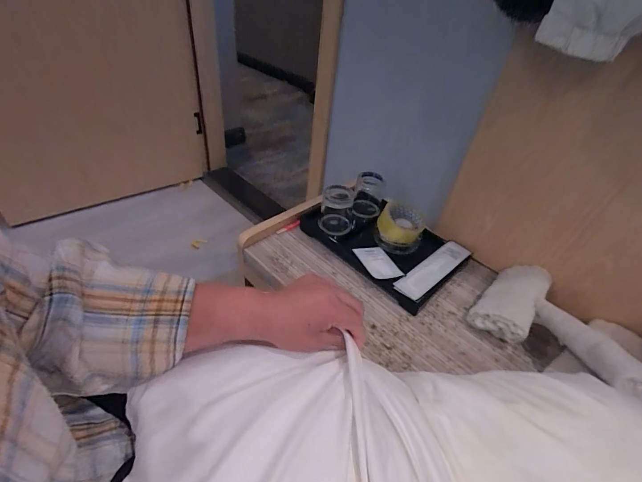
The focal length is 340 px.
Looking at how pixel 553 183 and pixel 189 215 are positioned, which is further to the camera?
pixel 189 215

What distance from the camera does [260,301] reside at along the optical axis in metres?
0.339

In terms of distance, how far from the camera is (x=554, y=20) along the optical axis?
445 mm

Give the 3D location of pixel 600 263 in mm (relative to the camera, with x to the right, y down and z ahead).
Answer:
(507, 40, 607)

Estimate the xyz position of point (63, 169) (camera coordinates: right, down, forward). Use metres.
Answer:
(-1.032, -0.289, 1.345)

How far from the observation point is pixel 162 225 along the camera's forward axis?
4.799 feet

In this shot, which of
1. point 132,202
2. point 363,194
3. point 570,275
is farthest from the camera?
point 132,202

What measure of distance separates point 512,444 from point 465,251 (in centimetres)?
43.8

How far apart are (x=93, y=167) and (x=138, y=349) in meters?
1.360

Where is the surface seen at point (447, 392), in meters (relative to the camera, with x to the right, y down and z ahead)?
(0.157, 0.188, 0.416)

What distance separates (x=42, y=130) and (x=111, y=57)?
40.5 centimetres

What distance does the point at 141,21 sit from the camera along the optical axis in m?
1.131

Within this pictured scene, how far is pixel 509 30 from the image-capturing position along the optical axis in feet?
1.840

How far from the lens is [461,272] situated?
72.6 cm

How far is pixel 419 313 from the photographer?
24.85 inches

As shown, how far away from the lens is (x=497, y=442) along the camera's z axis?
1.185 ft

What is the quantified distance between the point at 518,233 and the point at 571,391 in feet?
1.149

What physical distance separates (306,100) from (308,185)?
0.959m

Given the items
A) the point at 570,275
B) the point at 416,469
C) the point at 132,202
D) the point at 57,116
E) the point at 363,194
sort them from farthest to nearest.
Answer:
1. the point at 132,202
2. the point at 57,116
3. the point at 363,194
4. the point at 570,275
5. the point at 416,469

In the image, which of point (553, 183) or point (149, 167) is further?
point (149, 167)

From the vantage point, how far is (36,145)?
1292 millimetres

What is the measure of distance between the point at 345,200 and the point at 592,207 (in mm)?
443

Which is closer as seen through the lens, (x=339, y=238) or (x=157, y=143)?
(x=339, y=238)
